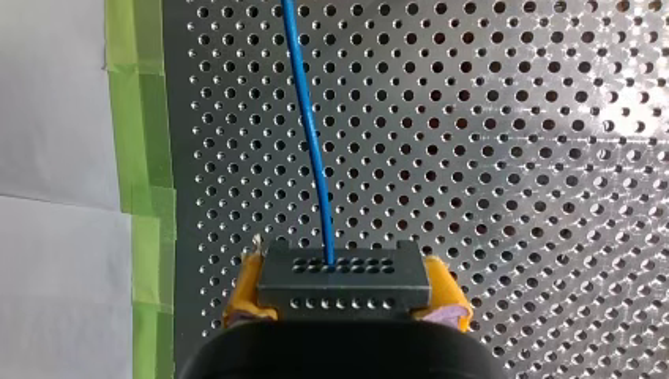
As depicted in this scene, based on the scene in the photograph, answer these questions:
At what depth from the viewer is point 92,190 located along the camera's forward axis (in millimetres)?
418

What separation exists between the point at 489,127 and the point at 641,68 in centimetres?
10.6

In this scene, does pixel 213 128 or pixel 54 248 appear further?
pixel 54 248

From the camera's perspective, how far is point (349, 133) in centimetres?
36.9

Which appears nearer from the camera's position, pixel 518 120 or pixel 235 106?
pixel 518 120

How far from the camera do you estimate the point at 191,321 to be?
1.402 feet

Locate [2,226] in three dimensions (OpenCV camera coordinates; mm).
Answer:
(-313, 22, 445)

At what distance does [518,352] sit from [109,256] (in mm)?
361

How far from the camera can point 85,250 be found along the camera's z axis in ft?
1.43

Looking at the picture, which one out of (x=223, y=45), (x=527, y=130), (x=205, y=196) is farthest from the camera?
(x=205, y=196)

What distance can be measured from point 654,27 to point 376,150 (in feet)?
0.67

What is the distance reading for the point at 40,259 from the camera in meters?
0.45

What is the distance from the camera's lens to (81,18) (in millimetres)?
387

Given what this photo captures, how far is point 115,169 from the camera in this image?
0.41 m

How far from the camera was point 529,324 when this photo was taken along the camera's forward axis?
0.38 metres

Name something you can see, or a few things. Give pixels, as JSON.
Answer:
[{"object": "thin blue cable", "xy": [310, 135]}, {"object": "black rectangular connector", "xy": [343, 267]}]

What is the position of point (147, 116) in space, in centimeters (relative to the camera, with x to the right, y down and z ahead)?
(-15.6, -7.2, 39.4)

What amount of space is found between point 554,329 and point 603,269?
61 mm
